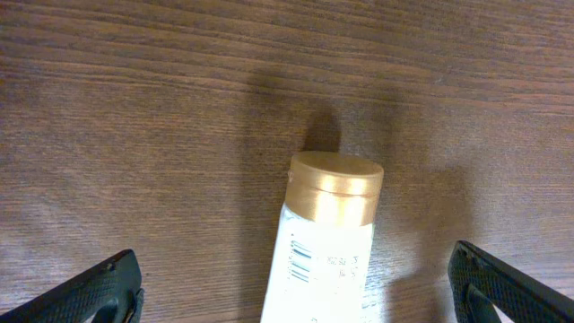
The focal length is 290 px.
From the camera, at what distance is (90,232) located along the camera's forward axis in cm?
15.7

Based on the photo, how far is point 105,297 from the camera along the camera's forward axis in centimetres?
7.8

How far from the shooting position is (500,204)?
0.723ft

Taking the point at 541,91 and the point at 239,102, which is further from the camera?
the point at 541,91

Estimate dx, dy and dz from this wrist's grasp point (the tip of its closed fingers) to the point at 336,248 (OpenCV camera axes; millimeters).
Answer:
(24, 8, 45)

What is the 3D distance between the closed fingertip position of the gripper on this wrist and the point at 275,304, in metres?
0.08

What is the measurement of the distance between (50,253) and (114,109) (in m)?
0.09

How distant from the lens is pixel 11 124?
0.14m

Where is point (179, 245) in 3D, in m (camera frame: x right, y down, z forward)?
(-0.064, 0.049, 0.171)

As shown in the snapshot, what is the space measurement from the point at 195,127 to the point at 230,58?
41mm

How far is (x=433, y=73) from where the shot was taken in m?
0.18

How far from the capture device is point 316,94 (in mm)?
165

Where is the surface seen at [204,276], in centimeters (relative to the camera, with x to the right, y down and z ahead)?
(-5.2, 7.1, 18.0)

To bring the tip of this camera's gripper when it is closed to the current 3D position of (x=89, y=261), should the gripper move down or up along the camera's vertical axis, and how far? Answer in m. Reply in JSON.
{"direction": "down", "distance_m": 0.022}

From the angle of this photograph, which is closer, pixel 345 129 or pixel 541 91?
pixel 345 129

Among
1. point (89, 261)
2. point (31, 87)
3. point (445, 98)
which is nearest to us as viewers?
point (31, 87)

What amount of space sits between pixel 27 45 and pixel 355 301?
0.20 metres

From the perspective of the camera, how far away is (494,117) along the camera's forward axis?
0.20 metres

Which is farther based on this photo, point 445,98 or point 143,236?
point 445,98

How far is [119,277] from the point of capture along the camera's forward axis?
3.32 inches

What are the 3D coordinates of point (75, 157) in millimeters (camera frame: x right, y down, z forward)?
(-107, -2, 146)

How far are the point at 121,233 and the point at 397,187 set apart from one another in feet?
0.56

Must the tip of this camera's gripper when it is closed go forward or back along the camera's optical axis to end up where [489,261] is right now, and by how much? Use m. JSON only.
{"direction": "back", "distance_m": 0.022}

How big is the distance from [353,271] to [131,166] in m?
0.13

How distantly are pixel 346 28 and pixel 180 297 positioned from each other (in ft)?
0.61

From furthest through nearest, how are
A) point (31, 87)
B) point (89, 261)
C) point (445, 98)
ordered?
point (445, 98)
point (89, 261)
point (31, 87)

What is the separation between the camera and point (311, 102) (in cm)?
16.6
